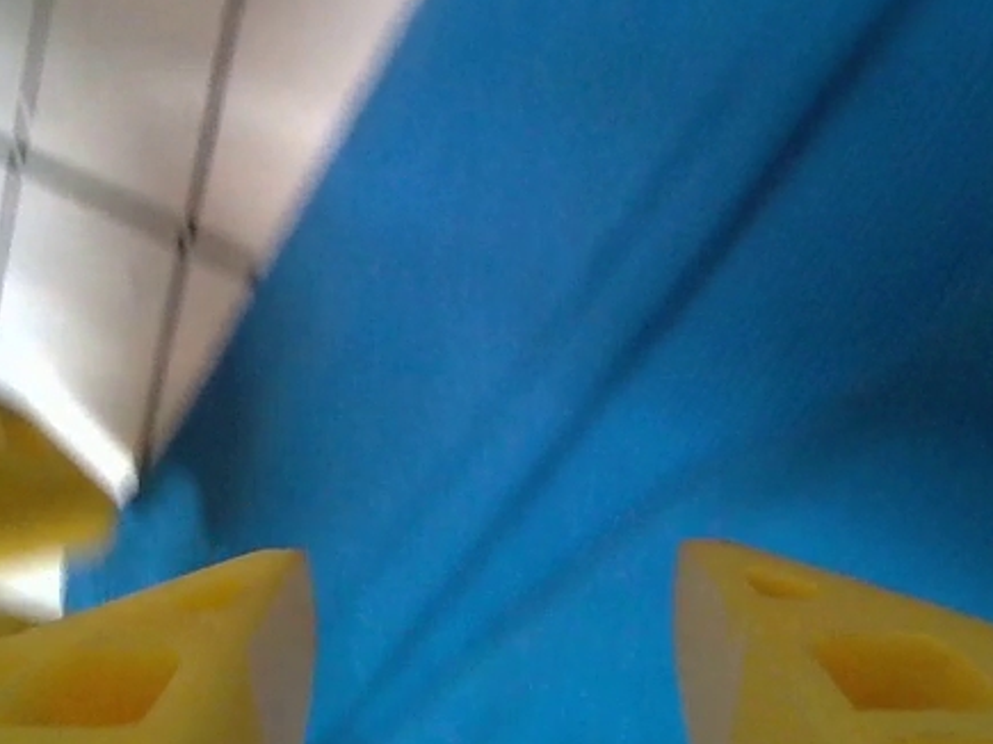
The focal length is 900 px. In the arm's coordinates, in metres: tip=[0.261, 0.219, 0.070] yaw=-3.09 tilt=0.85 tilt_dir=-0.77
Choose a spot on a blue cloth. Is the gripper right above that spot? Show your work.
Blue cloth: pixel (756, 206)
Going straight down, the gripper lands at: (720, 517)
Offset right in the picture ≈ 0.009 m
Offset up in the picture ≈ 0.047 m
Picture right, in the arm's axes = (cos(yaw), sin(yaw)) = (cos(-3.09), sin(-3.09)) = (-0.999, -0.052)
Picture up, in the arm's axes = (-sin(yaw), cos(yaw)) = (0.052, -0.999)
Move = offset right × picture right + offset up × picture up = 0.009 × (-0.999, -0.052) + 0.047 × (0.052, -0.999) = (-0.007, -0.047) m
New position = tip + move = (0.261, 0.219) + (-0.007, -0.047) = (0.254, 0.172) m
Distance to move = √((-0.007)² + (-0.047)²) = 0.048 m
Lined up (within 0.02 m)? 0.048 ≥ 0.02, so no
